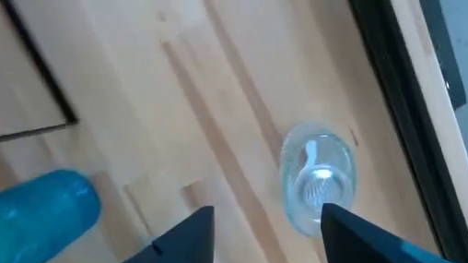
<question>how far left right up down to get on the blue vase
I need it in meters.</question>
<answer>Left by 0.159 m, down by 0.050 m.</answer>
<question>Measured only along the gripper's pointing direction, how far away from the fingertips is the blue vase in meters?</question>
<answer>About 0.069 m.</answer>
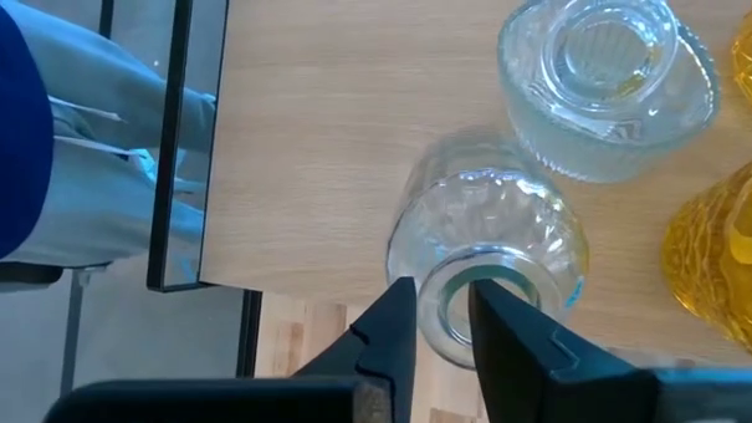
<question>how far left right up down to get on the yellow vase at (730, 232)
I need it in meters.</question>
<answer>Right by 0.075 m, up by 0.017 m.</answer>
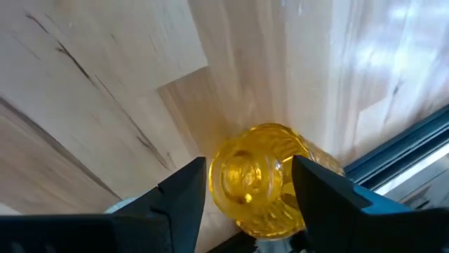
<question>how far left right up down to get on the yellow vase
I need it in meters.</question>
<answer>Right by 0.002 m, down by 0.024 m.</answer>
